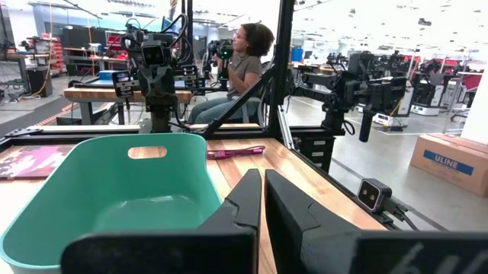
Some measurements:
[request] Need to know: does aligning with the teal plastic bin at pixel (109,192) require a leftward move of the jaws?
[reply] Yes.
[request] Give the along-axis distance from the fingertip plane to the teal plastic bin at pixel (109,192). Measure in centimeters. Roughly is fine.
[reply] 25 cm forward.
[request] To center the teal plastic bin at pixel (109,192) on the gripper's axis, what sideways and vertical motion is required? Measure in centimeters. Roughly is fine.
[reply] 23 cm left / 17 cm down.
